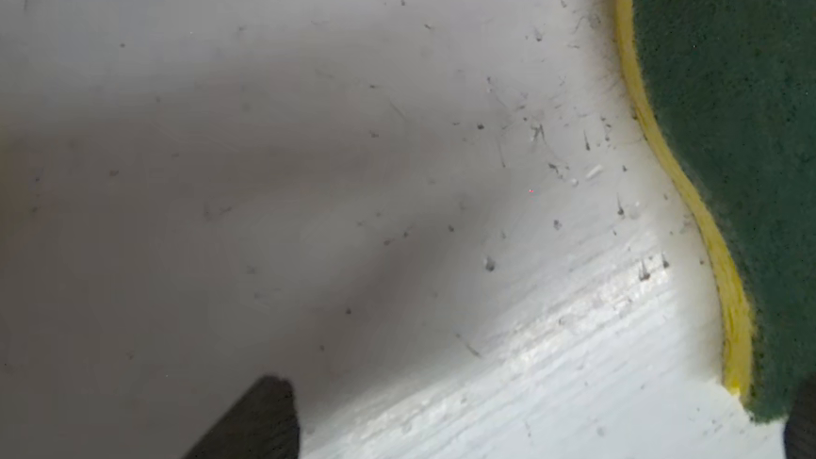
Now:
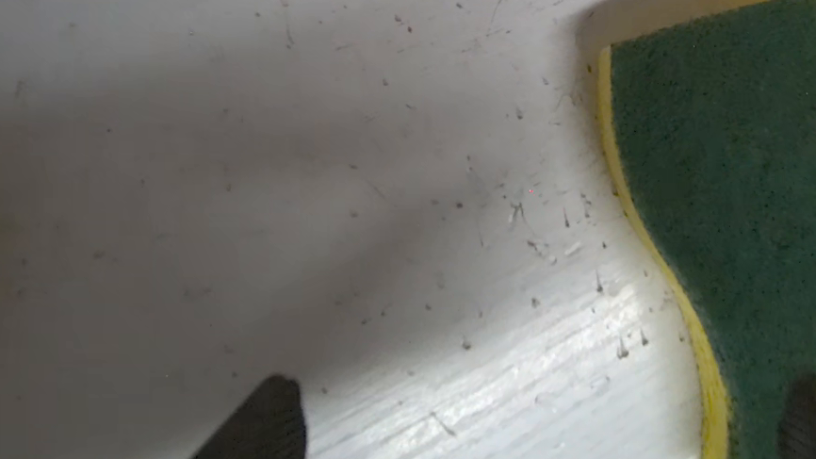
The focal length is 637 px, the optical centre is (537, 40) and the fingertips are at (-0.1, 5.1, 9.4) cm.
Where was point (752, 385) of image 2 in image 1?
[777, 297]
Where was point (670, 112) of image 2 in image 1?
[693, 26]
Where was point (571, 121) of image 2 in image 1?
[589, 43]
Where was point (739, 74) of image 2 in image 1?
out of view
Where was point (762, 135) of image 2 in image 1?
[784, 49]
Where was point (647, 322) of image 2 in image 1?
[668, 246]
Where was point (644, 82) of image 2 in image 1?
out of view
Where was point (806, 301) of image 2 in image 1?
out of view
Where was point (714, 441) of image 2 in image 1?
[737, 360]
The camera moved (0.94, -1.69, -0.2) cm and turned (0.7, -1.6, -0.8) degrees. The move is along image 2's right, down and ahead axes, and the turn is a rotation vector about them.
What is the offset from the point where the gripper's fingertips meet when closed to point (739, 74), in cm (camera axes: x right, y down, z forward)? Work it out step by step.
In image 1: out of view, so can't triangulate
Depth by eye ~ 16.1 cm
Right of the camera = (x - centre x) * depth / focal length = (739 - 537) * 16.1 / 637 = 5.1 cm
Down from the camera = (y - centre y) * depth / focal length = (74 - 40) * 16.1 / 637 = 0.9 cm
From the fingertips = (right, down, depth) - fingertips = (5.1, 0.9, 16.1) - (-0.1, 5.1, 9.4) = (5.2, -4.2, 6.7) cm
Between the fingers? no
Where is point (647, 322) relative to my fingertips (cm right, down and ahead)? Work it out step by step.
In image 1: (668, 246)
Lens distortion: small
Corrected for the turn = (668, 246) rotated by (-0.7, 1.6, 0.8) degrees = (684, 258)
Disparity in y = 258 - 322 = -64 px
Pixels from centre = 258 - 40 = 218 px
Depth = (focal length * move down - pixels from centre * move ahead) / disparity = (637 * (-1.69) - 218 * (-0.2)) / (-64) = (-1076.53 - (-43.6)) / (-64) = -1032.93 / (-64) = 16.1 cm
Right of the camera ~ 2.8 cm
Down from the camera ~ 6.7 cm
From the fingertips = (right, down, depth) - fingertips = (2.8, 6.7, 16.1) - (-0.1, 5.1, 9.4) = (2.9, 1.6, 6.7) cm
Between the fingers? no
